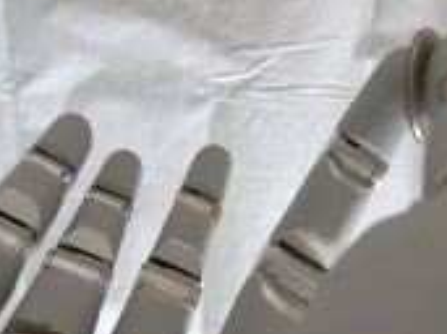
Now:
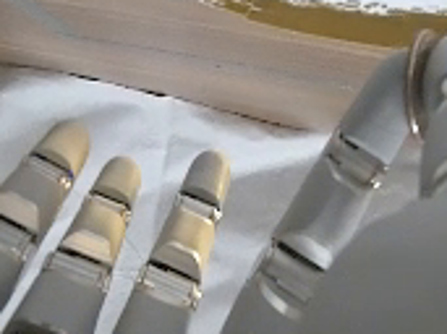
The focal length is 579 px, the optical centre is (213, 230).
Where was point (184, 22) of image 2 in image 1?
out of view
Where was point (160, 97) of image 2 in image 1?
out of view
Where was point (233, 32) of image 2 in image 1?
out of view
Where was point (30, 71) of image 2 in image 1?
out of view
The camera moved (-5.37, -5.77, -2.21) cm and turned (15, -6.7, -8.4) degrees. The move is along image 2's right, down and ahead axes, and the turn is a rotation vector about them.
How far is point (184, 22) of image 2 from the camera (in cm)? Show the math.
Same point in image 1: out of view, so can't triangulate
Depth: about 33.2 cm
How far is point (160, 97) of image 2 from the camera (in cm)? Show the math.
Same point in image 1: out of view, so can't triangulate
Depth: about 64.1 cm
